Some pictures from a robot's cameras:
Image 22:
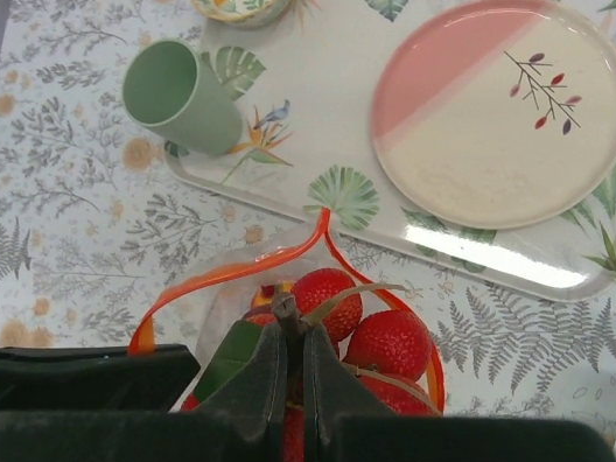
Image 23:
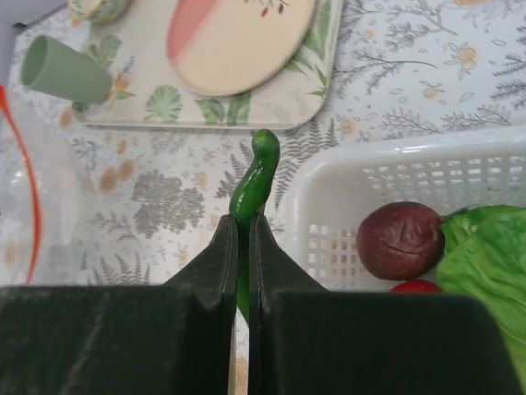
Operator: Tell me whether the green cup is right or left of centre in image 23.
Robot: left
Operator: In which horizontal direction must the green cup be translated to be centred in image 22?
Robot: right
